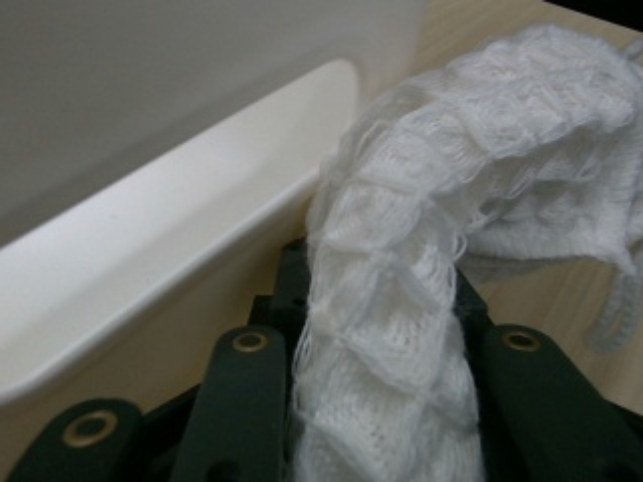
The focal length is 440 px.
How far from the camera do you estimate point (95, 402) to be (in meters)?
0.064

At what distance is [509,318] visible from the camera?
17.3 centimetres

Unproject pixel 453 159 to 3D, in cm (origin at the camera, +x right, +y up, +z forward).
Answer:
(2.4, 1.5, 7.9)

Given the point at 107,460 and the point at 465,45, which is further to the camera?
the point at 465,45

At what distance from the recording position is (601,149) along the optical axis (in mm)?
90

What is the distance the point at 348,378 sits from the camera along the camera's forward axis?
0.216ft

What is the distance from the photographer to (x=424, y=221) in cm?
7.5

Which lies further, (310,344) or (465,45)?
(465,45)

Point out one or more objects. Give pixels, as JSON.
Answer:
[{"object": "cloth", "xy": [461, 250]}]

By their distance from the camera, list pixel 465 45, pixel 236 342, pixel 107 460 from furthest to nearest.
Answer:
pixel 465 45 > pixel 236 342 > pixel 107 460

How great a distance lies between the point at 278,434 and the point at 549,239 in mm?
76

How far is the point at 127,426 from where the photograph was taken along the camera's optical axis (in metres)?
0.060

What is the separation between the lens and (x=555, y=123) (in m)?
0.083

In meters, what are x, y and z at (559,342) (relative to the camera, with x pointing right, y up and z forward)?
(0.092, -0.039, 0.168)

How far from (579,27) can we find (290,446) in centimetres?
37.3

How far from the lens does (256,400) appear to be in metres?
0.061

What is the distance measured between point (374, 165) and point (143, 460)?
6.0 centimetres

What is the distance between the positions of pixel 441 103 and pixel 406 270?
0.118 ft
